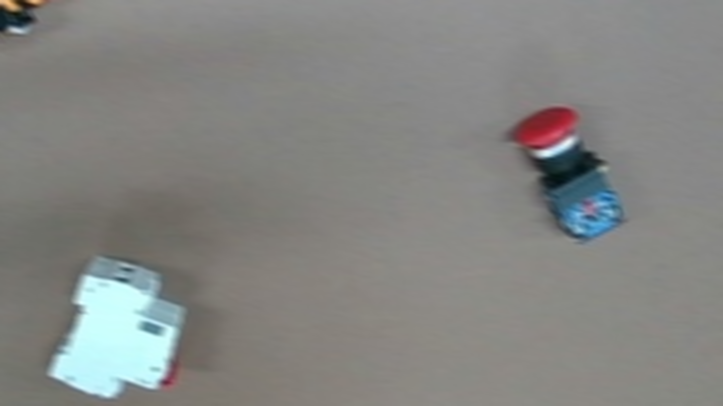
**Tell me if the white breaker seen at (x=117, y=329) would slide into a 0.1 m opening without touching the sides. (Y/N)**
Y

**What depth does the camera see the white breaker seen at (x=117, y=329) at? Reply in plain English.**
In this image, the depth of the white breaker seen at (x=117, y=329) is roughly 0.576 m.

